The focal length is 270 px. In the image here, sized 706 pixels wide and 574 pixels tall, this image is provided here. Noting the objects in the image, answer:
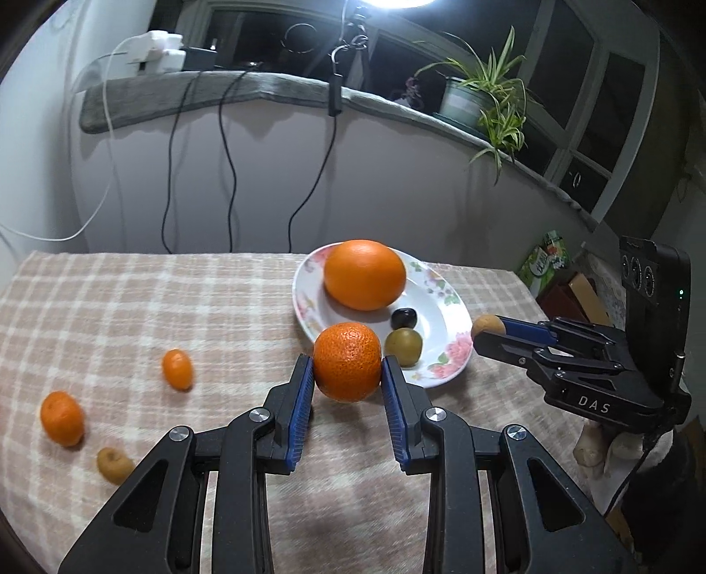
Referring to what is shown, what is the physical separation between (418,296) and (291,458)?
24.6 centimetres

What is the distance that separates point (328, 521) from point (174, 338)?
178mm

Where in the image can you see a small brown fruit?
(115, 465)

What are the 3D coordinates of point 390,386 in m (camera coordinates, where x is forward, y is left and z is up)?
(0.097, -0.016, -0.035)

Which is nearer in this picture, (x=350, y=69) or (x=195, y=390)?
(x=195, y=390)

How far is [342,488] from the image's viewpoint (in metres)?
0.145

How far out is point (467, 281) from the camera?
1.247 ft

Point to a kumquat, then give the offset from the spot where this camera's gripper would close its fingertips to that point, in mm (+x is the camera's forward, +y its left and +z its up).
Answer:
(178, 369), offset (24, 117, -18)

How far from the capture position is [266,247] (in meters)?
0.496

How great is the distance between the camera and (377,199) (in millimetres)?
486

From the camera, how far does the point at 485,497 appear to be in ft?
0.482

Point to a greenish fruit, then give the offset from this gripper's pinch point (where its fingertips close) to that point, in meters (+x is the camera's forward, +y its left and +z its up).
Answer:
(404, 345), offset (0.082, -0.046, -0.008)

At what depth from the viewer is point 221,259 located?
26.8cm

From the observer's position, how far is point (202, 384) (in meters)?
0.170

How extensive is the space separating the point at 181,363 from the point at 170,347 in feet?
0.112

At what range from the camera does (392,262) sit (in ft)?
0.769

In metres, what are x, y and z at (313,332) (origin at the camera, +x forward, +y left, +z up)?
(0.198, 0.026, -0.029)

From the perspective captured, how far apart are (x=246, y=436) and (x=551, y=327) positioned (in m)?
0.217

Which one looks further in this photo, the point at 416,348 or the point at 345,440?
the point at 416,348

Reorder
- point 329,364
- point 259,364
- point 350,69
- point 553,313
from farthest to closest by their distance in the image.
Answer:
1. point 350,69
2. point 553,313
3. point 259,364
4. point 329,364

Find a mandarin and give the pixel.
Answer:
(347, 360)
